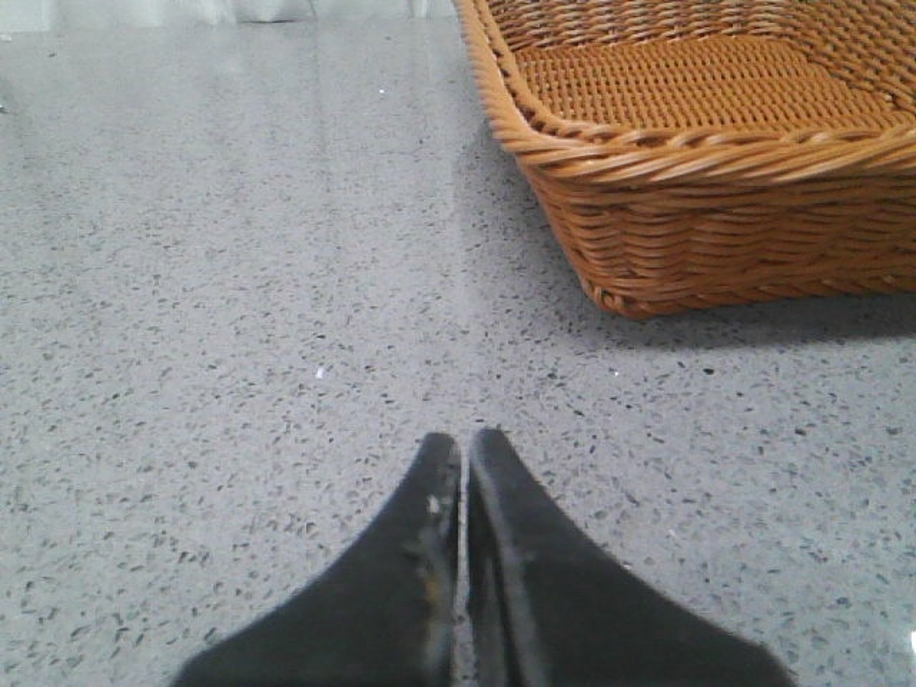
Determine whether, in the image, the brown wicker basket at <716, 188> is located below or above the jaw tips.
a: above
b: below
a: above
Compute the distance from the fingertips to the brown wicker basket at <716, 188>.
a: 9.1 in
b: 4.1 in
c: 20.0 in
b: 4.1 in
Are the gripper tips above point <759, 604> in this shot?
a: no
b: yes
b: yes
